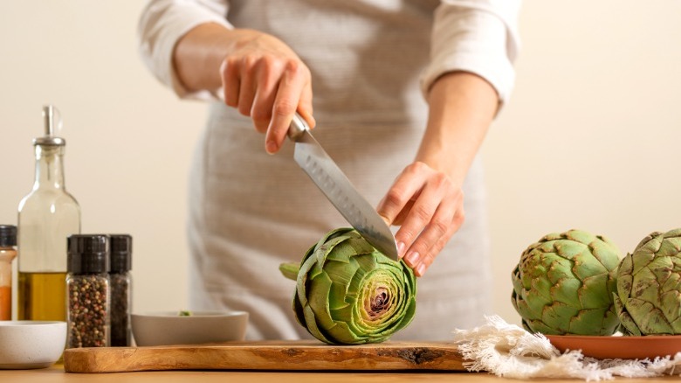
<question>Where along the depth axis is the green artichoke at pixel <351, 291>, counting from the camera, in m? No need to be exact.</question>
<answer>1.25 metres</answer>
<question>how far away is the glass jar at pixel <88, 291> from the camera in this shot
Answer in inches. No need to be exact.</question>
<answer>52 inches</answer>
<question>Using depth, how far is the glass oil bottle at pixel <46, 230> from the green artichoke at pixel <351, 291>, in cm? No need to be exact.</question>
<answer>34 centimetres</answer>
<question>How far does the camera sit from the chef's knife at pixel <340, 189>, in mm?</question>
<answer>1299 millimetres</answer>
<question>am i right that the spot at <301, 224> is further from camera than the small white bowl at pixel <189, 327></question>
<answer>yes</answer>
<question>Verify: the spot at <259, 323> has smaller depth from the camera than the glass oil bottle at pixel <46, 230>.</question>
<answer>no</answer>
